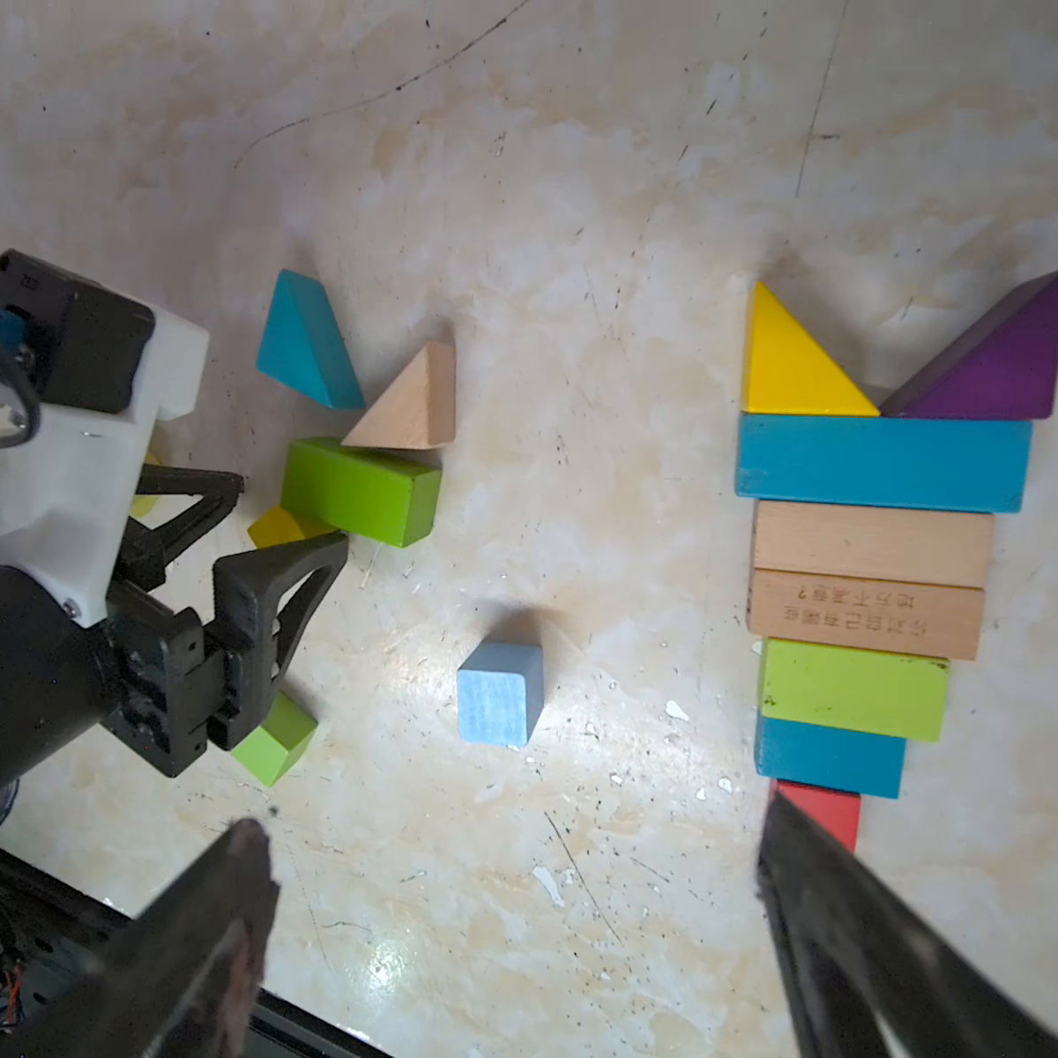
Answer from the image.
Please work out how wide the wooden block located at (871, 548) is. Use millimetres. 24 millimetres
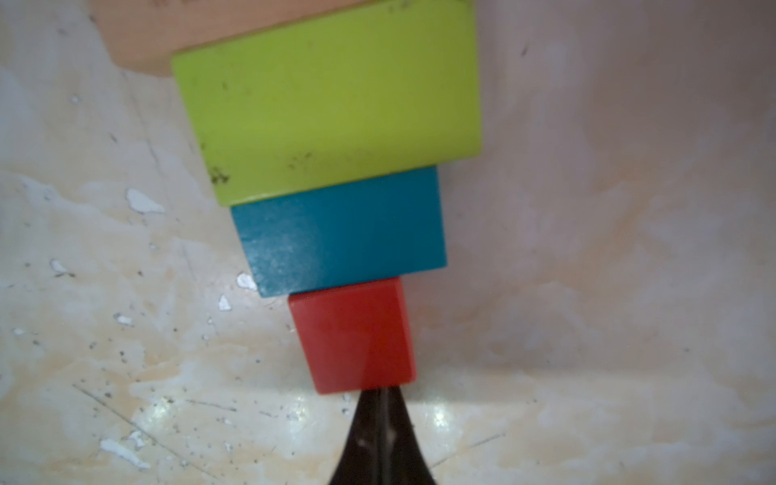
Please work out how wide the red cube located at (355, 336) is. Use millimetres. 30 millimetres
